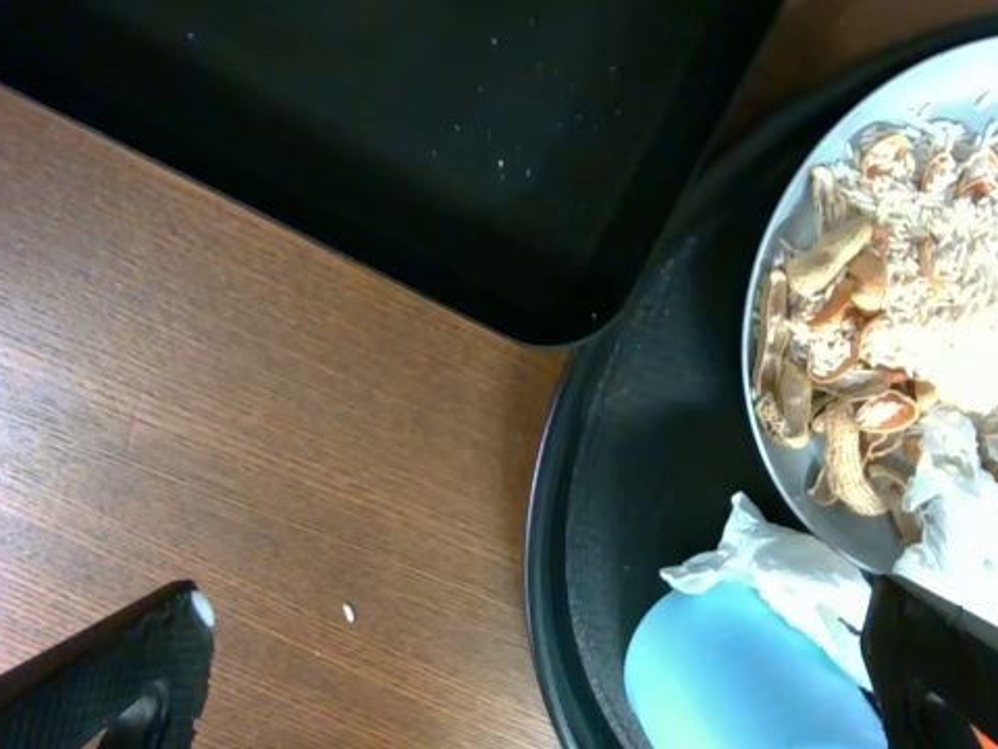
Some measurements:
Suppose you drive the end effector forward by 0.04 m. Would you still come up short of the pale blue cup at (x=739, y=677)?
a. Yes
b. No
a.
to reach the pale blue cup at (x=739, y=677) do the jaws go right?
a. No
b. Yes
b.
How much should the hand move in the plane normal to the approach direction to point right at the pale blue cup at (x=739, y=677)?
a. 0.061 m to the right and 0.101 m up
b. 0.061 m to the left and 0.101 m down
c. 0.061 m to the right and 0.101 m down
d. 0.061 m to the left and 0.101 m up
c.
